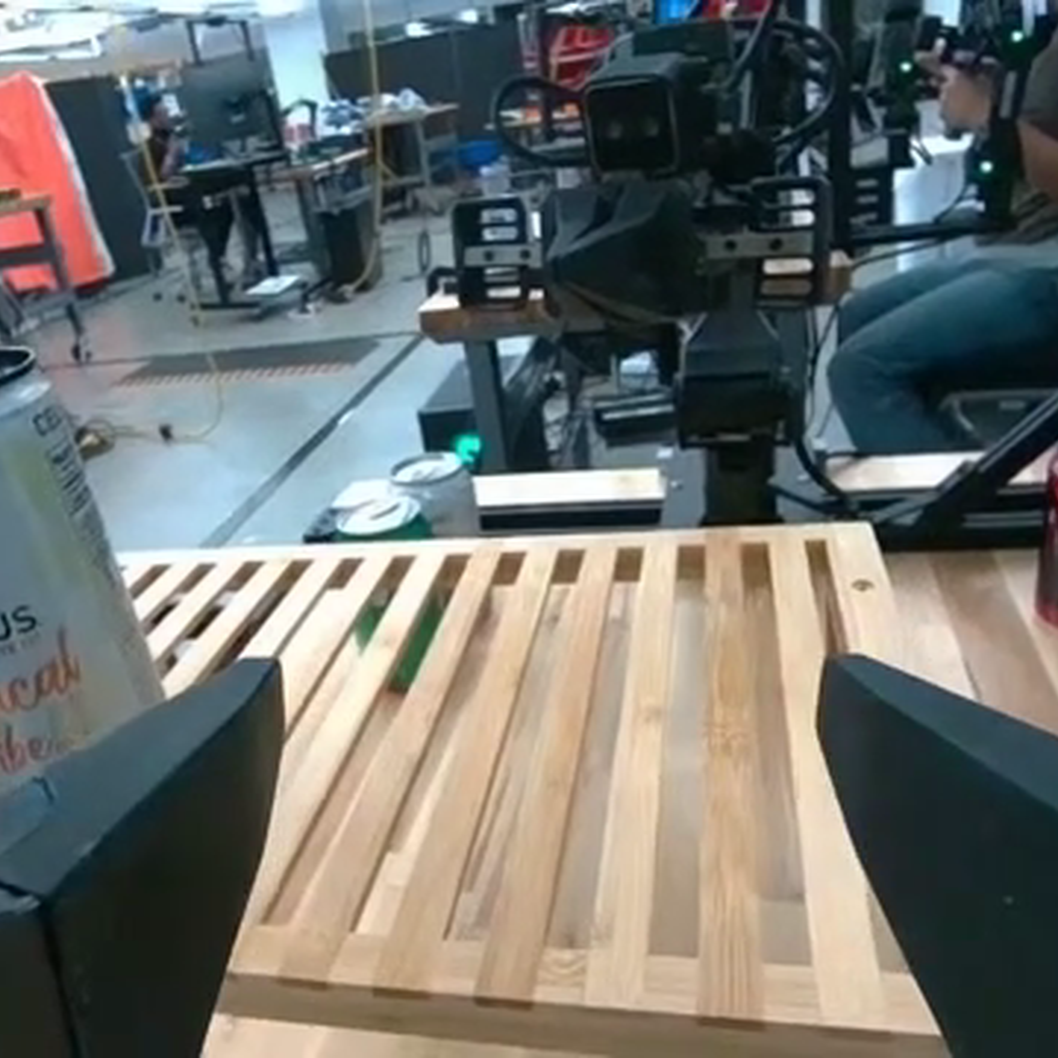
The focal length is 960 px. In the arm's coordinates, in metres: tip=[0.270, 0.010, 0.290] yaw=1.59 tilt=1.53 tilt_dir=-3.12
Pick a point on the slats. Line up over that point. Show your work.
Slats: at (553, 733)
Spot straight below the gripper: below the picture
Offset right in the picture ~ -0.003 m
Offset up in the picture ~ 0.181 m
Picture right, in the arm's axes = (cos(yaw), sin(yaw)) = (cos(1.59), sin(1.59)) = (-0.019, 1.000)
Picture up, in the arm's axes = (-sin(yaw), cos(yaw)) = (-1.000, -0.019)
Move = offset right * picture right + offset up * picture up = -0.003 * (-0.019, 1.000) + 0.181 * (-1.000, -0.019) = (-0.181, -0.006) m
Target = tip + move = (0.270, 0.010) + (-0.181, -0.006) = (0.089, 0.004) m
Distance to move = sqrt((-0.181)**2 + (-0.006)**2) = 0.181 m
Lined up before moving (within 0.02 m)? 0.181 >= 0.02, so no
